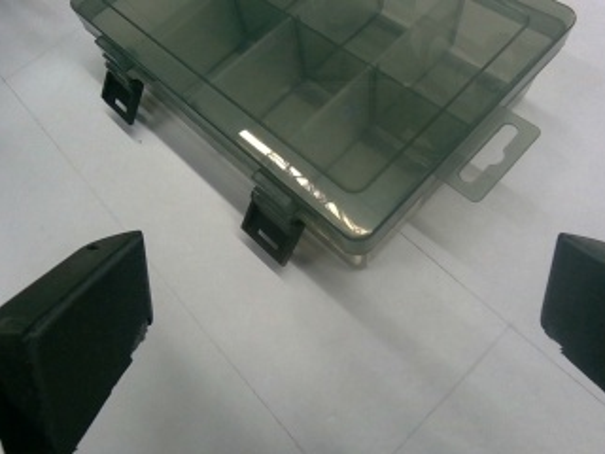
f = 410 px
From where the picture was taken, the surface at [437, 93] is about 16 cm away.
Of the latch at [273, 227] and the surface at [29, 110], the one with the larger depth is the surface at [29, 110].
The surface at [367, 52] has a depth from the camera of 23 cm.
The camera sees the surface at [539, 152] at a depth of 19 cm.
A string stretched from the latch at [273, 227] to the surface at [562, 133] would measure 15 cm.
